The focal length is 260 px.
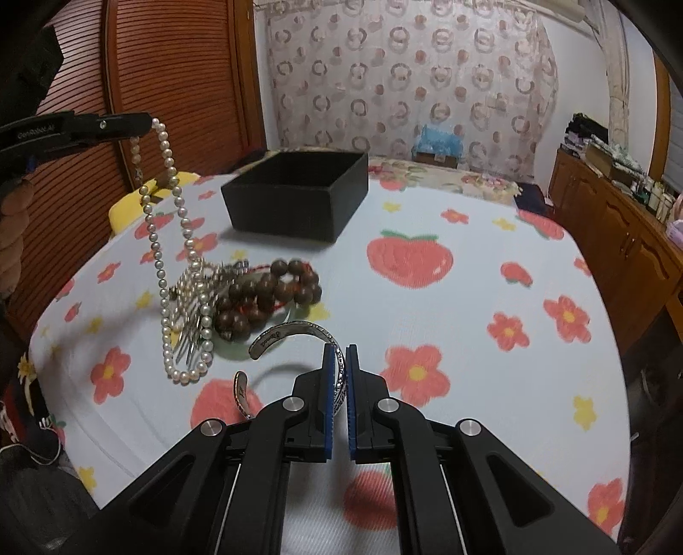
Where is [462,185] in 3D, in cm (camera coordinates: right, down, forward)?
(56.8, -47.9, 106.1)

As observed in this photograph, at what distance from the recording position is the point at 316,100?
5.777 ft

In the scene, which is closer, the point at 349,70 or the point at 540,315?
the point at 540,315

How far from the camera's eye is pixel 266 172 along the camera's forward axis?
31.2cm

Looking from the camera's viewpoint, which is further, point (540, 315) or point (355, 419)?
point (540, 315)

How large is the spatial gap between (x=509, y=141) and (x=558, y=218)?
2.249ft

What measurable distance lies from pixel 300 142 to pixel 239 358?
7.756 feet

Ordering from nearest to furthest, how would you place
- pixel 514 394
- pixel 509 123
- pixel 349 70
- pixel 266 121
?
pixel 514 394, pixel 509 123, pixel 349 70, pixel 266 121

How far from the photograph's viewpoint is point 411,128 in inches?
67.73

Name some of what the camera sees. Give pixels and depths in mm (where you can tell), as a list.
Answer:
- black box (299, 197): 226 mm
- silver cuff bracelet (290, 333)
- pearl necklace (171, 239)
- hair comb (192, 337): 177 mm

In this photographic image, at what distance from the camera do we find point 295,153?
322 millimetres

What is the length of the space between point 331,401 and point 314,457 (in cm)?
2.1

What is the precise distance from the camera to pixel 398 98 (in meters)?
1.581

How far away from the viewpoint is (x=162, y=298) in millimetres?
203

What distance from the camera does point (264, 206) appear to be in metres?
0.247

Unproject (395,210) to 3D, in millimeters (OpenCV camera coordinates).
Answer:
(65, -92, 295)

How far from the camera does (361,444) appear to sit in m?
0.067

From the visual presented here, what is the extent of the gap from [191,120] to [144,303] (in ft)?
3.542
